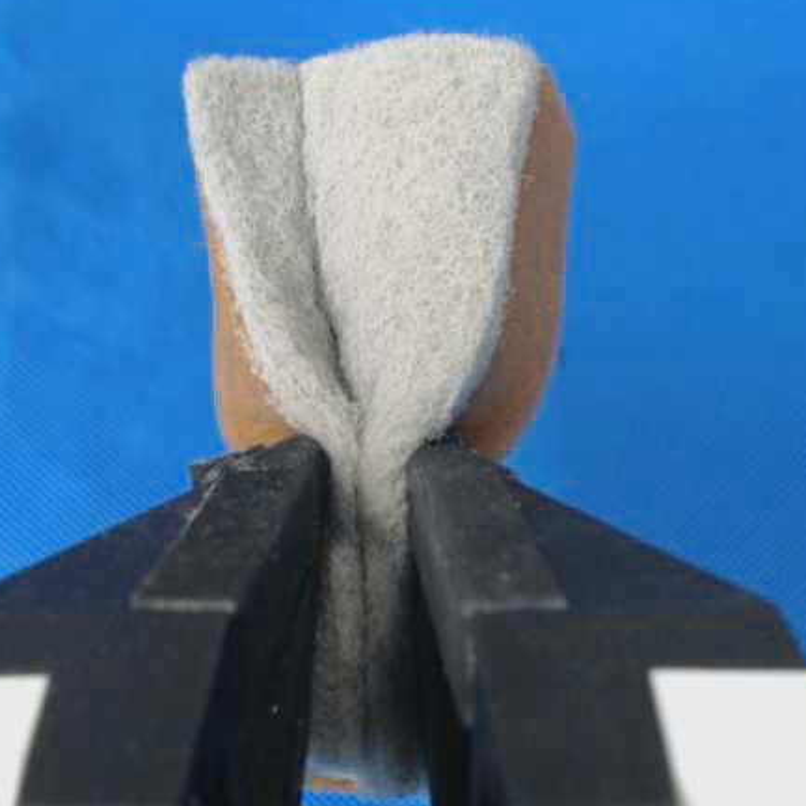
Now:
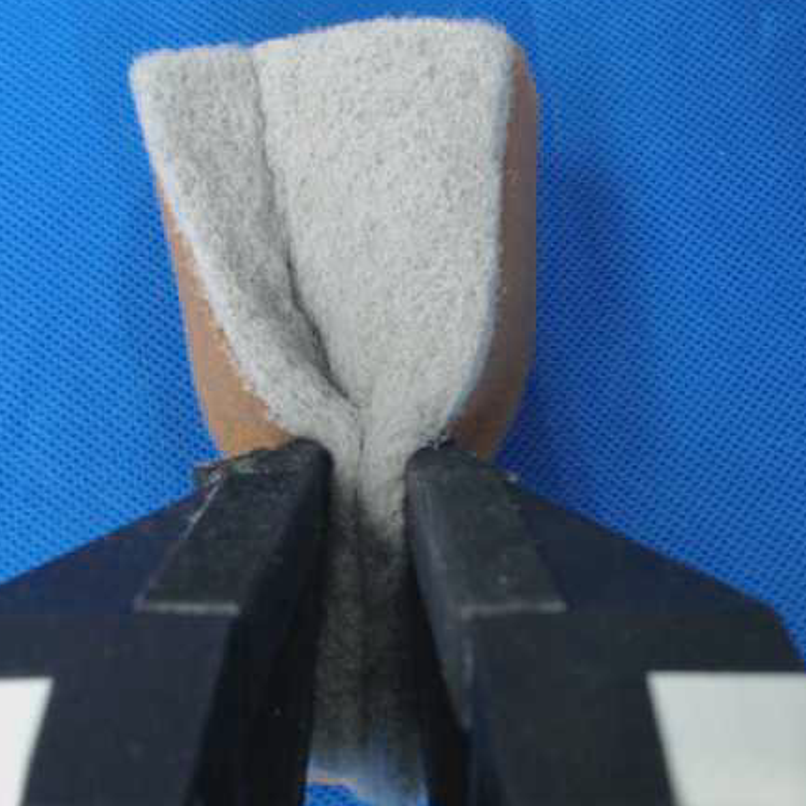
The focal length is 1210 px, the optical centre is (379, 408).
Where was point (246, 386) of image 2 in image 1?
moved
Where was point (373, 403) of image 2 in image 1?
moved
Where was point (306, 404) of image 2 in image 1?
moved
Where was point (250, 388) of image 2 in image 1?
moved
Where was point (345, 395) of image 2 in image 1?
moved
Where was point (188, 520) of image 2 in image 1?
on the gripper
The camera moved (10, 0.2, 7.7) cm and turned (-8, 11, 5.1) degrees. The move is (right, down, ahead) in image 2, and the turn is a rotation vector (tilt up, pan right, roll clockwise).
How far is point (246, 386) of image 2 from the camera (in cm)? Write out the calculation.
Match in image 1: it moved, so can't triangulate
Depth by eye ≈ 15.3 cm
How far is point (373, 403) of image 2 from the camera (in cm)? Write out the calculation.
Match in image 1: it moved, so can't triangulate
Depth by eye ≈ 14.8 cm
